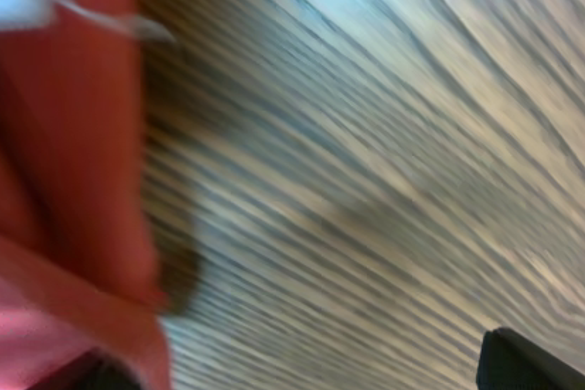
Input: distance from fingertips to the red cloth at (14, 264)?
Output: It's 66 millimeters.
